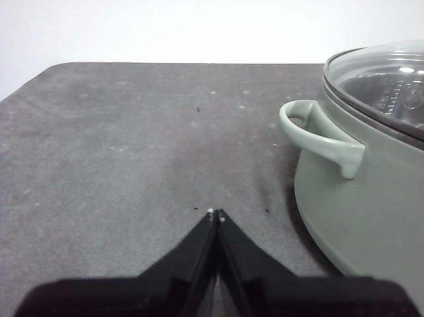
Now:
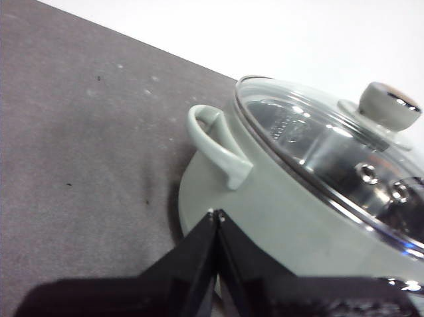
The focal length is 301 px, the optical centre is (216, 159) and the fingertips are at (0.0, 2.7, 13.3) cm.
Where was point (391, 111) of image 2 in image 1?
out of view
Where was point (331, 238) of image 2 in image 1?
out of view
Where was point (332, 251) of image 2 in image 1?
out of view
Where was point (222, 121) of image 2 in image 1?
[318, 111]
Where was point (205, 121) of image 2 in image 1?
[299, 117]
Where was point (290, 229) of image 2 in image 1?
out of view
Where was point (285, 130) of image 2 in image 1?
[400, 98]
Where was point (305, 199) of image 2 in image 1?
out of view
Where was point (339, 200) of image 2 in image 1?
out of view
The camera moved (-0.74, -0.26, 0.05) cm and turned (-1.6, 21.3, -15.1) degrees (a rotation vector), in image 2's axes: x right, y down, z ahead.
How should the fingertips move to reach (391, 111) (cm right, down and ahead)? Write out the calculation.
In image 1: out of view, so can't triangulate
Depth by eye ≈ 23.7 cm
Right of the camera = (x − centre x) × depth ÷ focal length = (391 − 216) × 23.7 ÷ 301 = 13.8 cm
Down from the camera = (y − centre y) × depth ÷ focal length = (111 − 159) × 23.7 ÷ 301 = -3.8 cm
From the fingertips = (right, down, depth) − fingertips = (13.8, -3.8, 23.7) − (0.0, 2.7, 13.3) = (13.8, -6.5, 10.4) cm
Between the fingers? no
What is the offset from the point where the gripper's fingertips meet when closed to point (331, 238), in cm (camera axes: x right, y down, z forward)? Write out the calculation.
In image 1: out of view, so can't triangulate
Depth by eye ≈ 17.7 cm
Right of the camera = (x − centre x) × depth ÷ focal length = (331 − 216) × 17.7 ÷ 301 = 6.8 cm
Down from the camera = (y − centre y) × depth ÷ focal length = (238 − 159) × 17.7 ÷ 301 = 4.6 cm
From the fingertips = (right, down, depth) − fingertips = (6.8, 4.6, 17.7) − (0.0, 2.7, 13.3) = (6.8, 1.9, 4.4) cm
Between the fingers? no
